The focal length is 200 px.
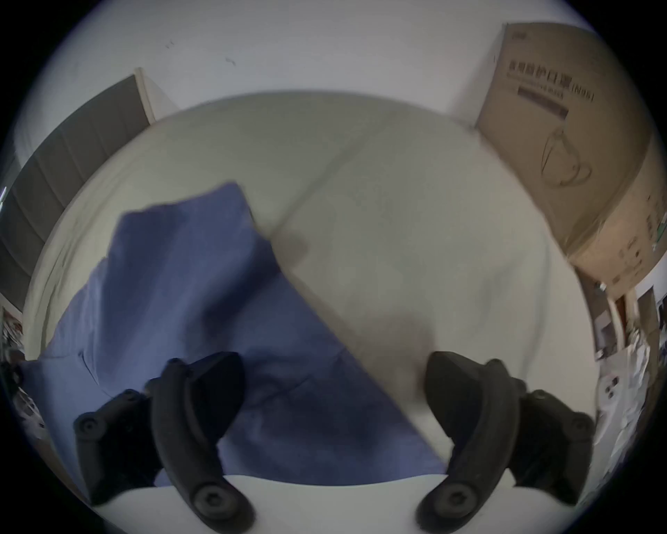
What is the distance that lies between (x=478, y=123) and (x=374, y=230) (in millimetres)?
687

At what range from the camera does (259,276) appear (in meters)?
0.11

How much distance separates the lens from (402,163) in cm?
17.7

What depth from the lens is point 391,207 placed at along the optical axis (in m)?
0.14

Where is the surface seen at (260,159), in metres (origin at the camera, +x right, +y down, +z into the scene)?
(-0.072, -0.106, 0.167)

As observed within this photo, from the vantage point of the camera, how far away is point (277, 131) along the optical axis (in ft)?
0.67

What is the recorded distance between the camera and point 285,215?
0.424 ft

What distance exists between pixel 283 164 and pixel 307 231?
86 millimetres

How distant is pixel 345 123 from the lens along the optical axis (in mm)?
227

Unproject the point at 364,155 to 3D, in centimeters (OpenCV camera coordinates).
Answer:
(3.1, -11.2, 17.8)

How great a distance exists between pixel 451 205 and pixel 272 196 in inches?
5.95

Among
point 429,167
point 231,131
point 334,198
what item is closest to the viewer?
point 334,198

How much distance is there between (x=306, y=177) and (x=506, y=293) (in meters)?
0.18

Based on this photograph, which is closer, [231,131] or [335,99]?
[231,131]

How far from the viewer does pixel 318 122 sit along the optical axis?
0.23 meters

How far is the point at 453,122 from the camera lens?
330 millimetres

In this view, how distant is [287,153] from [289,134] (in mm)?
53

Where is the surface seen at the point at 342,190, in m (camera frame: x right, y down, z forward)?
(0.007, -0.059, 0.145)

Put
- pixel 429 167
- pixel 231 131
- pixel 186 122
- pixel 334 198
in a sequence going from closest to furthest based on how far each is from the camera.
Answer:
1. pixel 334 198
2. pixel 429 167
3. pixel 231 131
4. pixel 186 122

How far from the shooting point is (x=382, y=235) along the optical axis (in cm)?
12.5

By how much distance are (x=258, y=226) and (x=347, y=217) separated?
0.06 metres

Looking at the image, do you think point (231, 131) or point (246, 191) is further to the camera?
point (231, 131)
